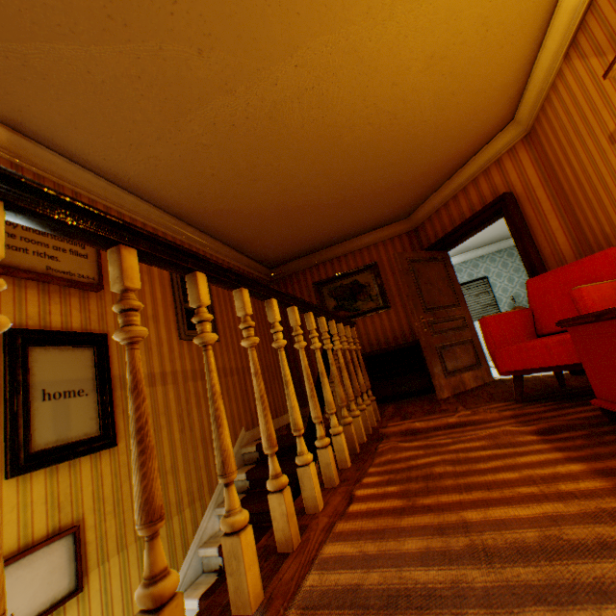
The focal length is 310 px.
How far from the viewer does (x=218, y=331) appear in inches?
177

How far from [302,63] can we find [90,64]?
1.60 m

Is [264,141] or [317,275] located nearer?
[264,141]

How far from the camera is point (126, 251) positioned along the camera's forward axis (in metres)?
0.96

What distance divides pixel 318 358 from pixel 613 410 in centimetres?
179

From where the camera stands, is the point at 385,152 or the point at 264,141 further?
the point at 385,152

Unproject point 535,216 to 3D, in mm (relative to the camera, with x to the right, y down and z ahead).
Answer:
(2894, -1169, 3916)

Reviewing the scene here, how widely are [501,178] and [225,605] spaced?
5176mm

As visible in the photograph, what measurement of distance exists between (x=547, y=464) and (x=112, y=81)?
3761 millimetres

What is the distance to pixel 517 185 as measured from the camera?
4.07m

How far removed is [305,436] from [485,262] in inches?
341

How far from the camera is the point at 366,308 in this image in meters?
6.09

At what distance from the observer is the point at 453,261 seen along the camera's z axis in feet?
30.4

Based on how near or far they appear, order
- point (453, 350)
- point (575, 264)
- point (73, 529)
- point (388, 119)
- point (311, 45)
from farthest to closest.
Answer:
point (453, 350) > point (388, 119) > point (575, 264) > point (311, 45) > point (73, 529)

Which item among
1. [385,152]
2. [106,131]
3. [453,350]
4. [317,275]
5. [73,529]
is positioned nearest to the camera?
[73,529]

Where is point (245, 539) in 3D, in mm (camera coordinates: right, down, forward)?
(-212, 792, 1054)

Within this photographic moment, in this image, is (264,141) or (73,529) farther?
(264,141)

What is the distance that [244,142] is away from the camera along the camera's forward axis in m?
3.26

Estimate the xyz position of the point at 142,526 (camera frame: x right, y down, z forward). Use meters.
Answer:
(-0.41, 0.55, 0.77)

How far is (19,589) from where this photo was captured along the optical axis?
6.14ft

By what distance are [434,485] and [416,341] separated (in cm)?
389

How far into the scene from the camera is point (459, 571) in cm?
92

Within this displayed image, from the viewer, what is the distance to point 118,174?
3.28 meters
